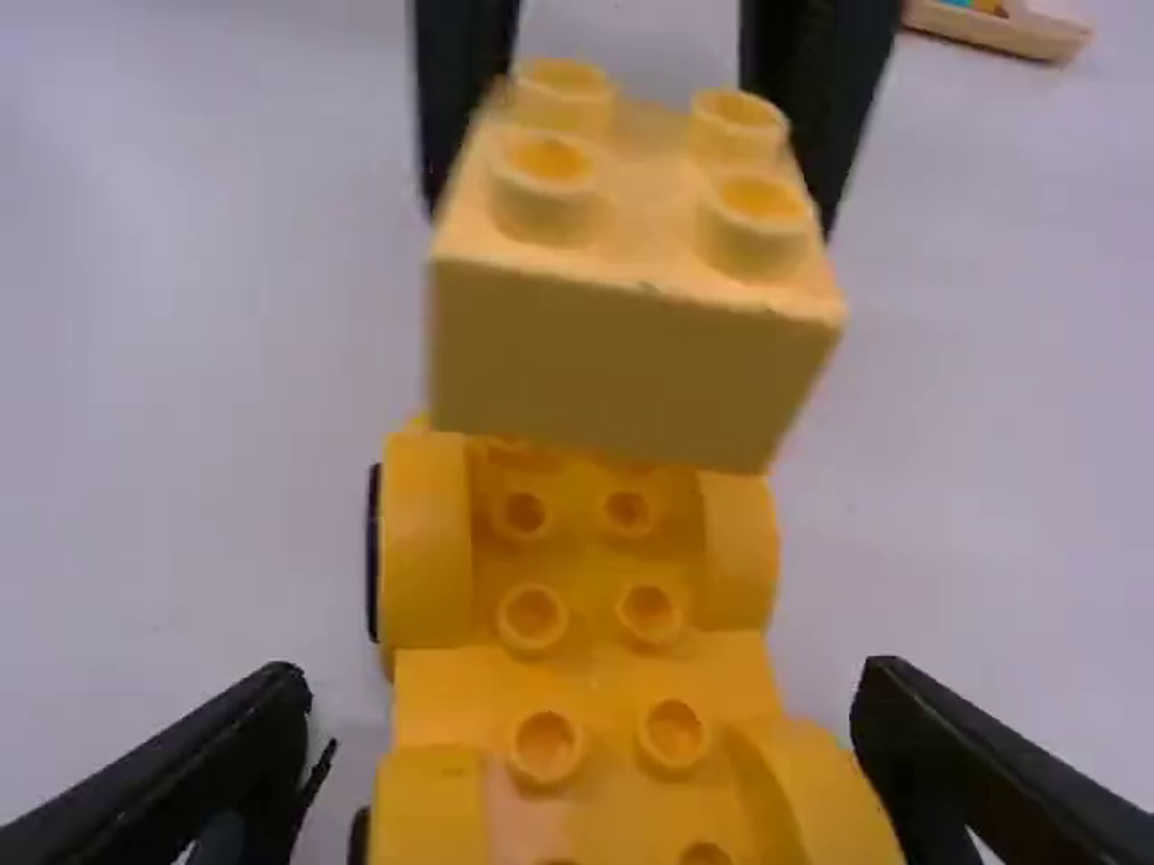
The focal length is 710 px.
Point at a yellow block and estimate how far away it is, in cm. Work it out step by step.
Location: (635, 298)
Opposite edges: (437, 234), (841, 298)
Span in pixels = √((841 − 437)² + (298 − 234)²) = 409 px
Physical span ≈ 3.1 cm
Depth = focal length × physical span / span in pixels = 710 × 3.1 / 409 = 5.4 cm
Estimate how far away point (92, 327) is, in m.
0.14
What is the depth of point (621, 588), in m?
0.09
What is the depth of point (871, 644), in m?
0.13
